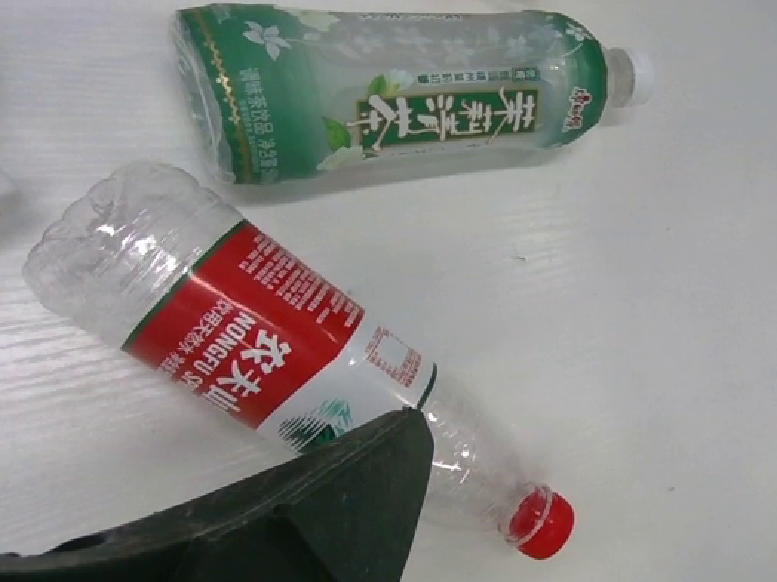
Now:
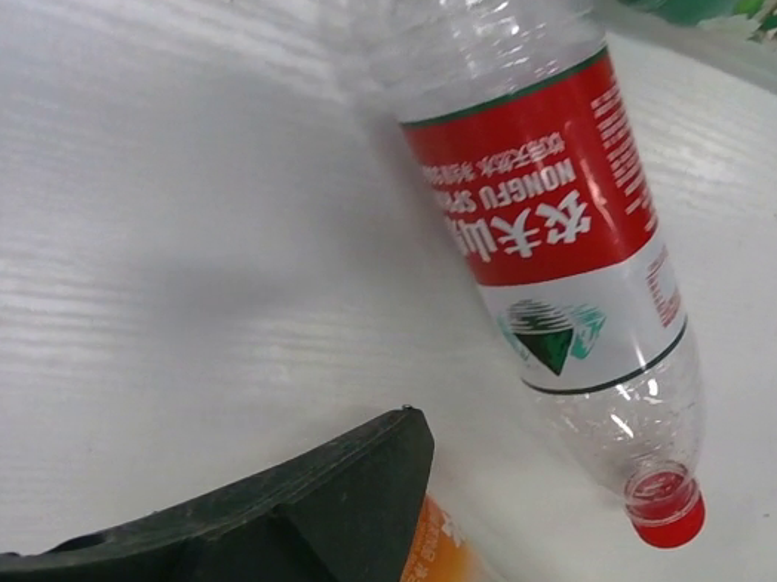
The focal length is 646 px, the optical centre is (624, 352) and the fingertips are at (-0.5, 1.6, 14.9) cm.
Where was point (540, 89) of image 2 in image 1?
[190, 275]
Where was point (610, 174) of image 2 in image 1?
[286, 304]
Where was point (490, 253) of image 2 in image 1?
[235, 404]
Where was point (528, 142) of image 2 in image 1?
[203, 316]
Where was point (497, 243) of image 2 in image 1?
[233, 394]
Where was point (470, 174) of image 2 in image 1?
[180, 358]
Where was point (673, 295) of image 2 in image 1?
[407, 359]
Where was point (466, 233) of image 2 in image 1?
[212, 399]
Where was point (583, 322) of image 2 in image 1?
[333, 414]
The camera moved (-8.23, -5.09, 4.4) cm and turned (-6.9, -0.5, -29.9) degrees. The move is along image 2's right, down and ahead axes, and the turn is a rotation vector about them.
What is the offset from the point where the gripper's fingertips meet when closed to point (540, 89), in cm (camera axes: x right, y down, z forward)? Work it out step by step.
In image 1: (190, 275)
Lens distortion: small
With the camera's turn undone = (190, 275) rotated by (6.9, 0.5, 29.9) degrees = (299, -16)
Parallax in x = 299 - 540 = -241 px
Pixels from centre = 299 - 624 = -325 px
Depth = (focal length * move right - pixels from centre * move ahead) / parallax = (646 * (-8.23) - (-325) * 4.4) / (-241) = (-5316.58 - (-1430)) / (-241) = -3886.58 / (-241) = 16.1 cm
Right of the camera = (x - centre x) * depth / focal length = (540 - 624) * 16.1 / 646 = -2.1 cm
Down from the camera = (y - centre y) * depth / focal length = (89 - 352) * 16.1 / 646 = -6.6 cm
Offset = (right, down, depth) - fingertips = (-2.1, -6.6, 16.1) - (-0.5, 1.6, 14.9) = (-1.6, -8.2, 1.2) cm
Between the fingers? no
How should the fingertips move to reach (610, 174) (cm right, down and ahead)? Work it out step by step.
In image 1: (286, 304)
Lens distortion: small
With the camera's turn undone = (286, 304) rotated by (6.9, 0.5, 29.9) degrees = (373, 62)
Parallax in x = 373 - 610 = -237 px
Pixels from centre = 373 - 624 = -251 px
Depth = (focal length * move right - pixels from centre * move ahead) / parallax = (646 * (-8.23) - (-251) * 4.4) / (-237) = (-5316.58 - (-1104.4)) / (-237) = -4212.18 / (-237) = 17.8 cm
Right of the camera = (x - centre x) * depth / focal length = (610 - 624) * 17.8 / 646 = -0.4 cm
Down from the camera = (y - centre y) * depth / focal length = (174 - 352) * 17.8 / 646 = -4.9 cm
Offset = (right, down, depth) - fingertips = (-0.4, -4.9, 17.8) - (-0.5, 1.6, 14.9) = (0.1, -6.5, 2.9) cm
Between the fingers? no
